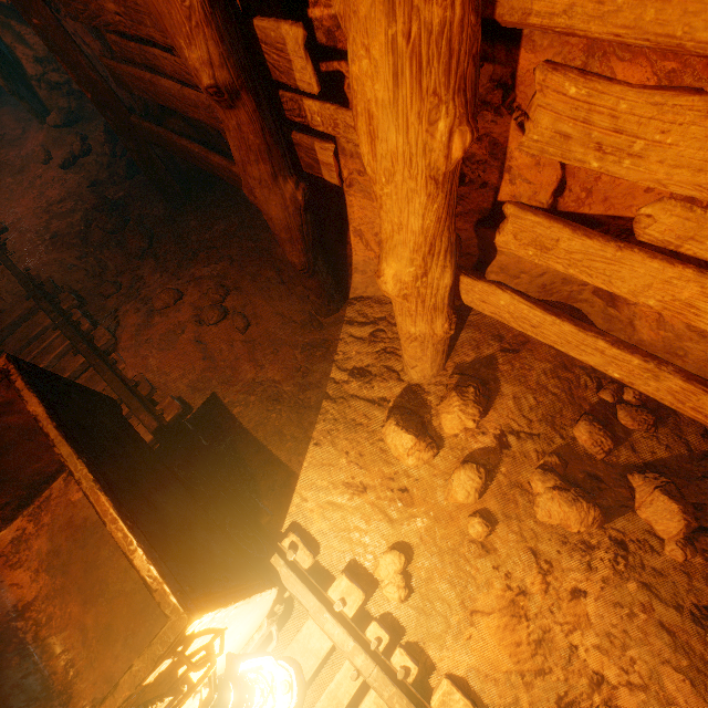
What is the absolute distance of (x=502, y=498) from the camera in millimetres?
2406

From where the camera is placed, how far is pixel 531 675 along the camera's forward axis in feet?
6.38

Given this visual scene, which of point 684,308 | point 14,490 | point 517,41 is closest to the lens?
point 684,308

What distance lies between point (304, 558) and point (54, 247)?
15.0 feet

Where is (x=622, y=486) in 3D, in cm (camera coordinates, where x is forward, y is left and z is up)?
(231, -175, -86)

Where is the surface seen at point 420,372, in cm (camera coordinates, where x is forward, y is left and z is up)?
(275, -52, -14)

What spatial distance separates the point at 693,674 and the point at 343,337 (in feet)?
9.52

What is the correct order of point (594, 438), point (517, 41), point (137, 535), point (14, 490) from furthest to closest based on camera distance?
point (594, 438) > point (14, 490) > point (517, 41) > point (137, 535)

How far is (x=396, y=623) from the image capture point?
2.25 meters

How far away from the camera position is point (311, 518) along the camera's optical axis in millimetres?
2547

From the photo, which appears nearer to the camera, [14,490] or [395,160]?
[395,160]

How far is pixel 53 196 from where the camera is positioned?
4.95 meters

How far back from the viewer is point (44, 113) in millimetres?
5641

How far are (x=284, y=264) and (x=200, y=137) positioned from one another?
2.07m

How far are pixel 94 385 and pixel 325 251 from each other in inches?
96.3

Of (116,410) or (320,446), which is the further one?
(320,446)

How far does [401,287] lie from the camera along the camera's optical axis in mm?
1756

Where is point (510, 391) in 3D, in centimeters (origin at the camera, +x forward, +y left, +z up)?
(259, -114, -27)

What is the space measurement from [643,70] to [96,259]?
5066mm

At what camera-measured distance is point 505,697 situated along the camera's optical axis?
1936 mm

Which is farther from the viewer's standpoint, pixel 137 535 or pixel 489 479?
pixel 489 479

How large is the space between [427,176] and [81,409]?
1.88 meters

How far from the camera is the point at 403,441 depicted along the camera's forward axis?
8.29 feet
